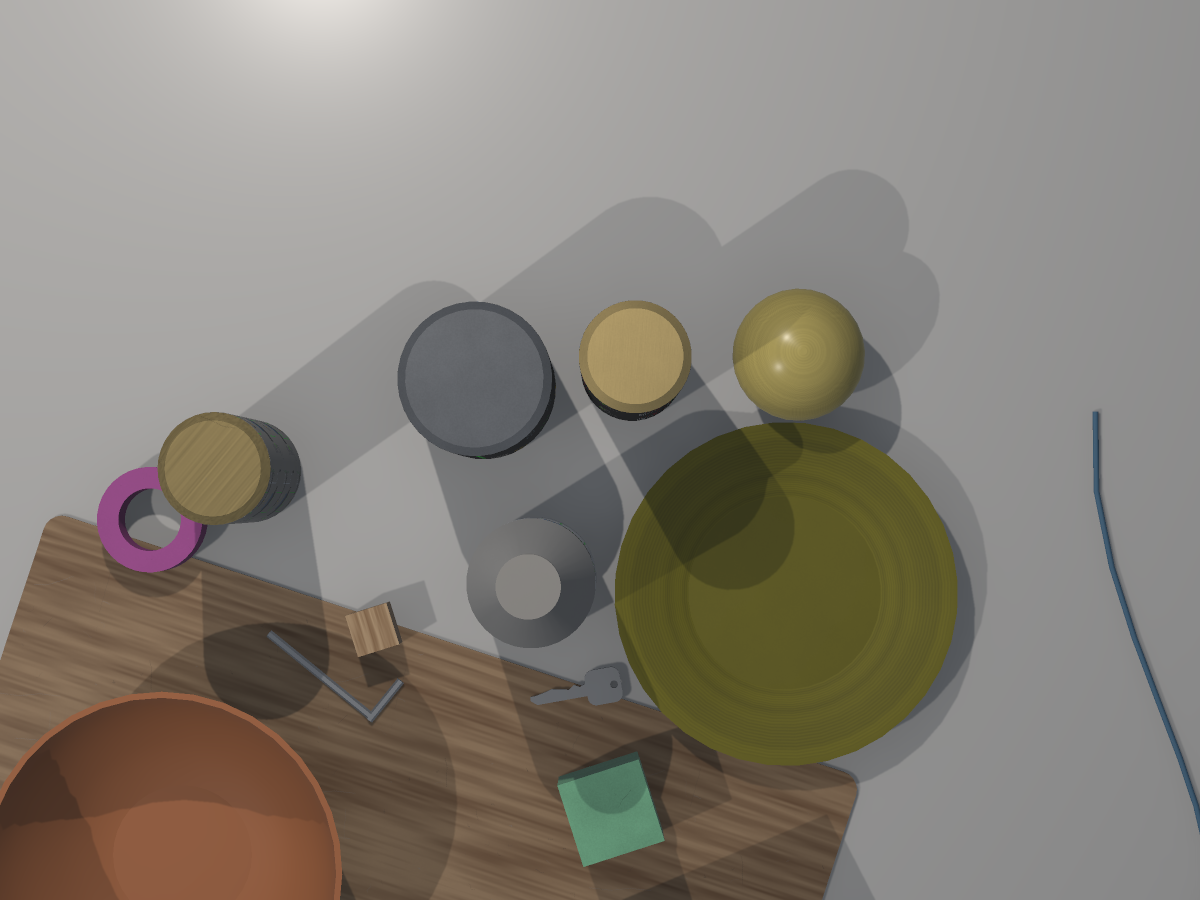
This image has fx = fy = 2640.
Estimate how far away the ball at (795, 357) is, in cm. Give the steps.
Actual span ≈ 6.5 cm
Endpoints: (752, 401), (844, 308)
Span in the image = √((844 - 752)² + (401 - 308)²) = 131 px
Depth = focal length × actual span / span in the image = 2640 × 6.5 / 131 = 131.0 cm
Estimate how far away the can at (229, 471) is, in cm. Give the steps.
Actual span ≈ 5.1 cm
Endpoints: (229, 414), (229, 523)
Span in the image = 523 - 414 = 109 px
Depth = focal length × actual span / span in the image = 2640 × 5.1 / 109 = 123.5 cm
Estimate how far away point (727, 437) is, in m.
1.348
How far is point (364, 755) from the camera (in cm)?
136.3
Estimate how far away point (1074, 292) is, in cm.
136.9
